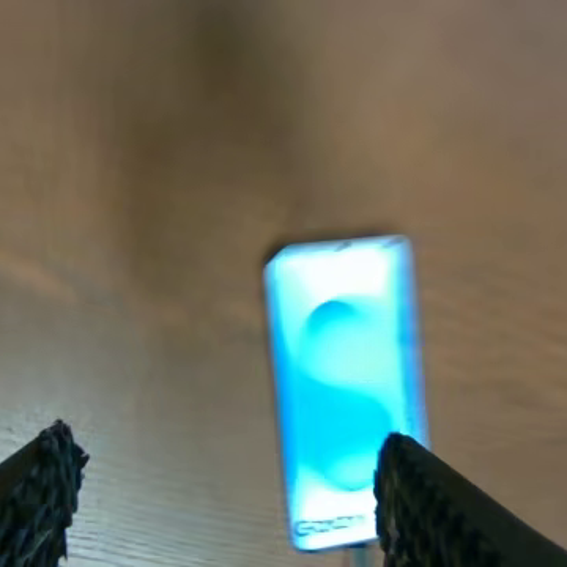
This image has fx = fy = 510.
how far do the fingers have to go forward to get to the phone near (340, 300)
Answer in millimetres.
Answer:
About 173 mm.
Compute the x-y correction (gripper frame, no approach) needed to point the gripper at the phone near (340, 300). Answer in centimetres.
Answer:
Shift 6.1 cm right and 5.7 cm down.
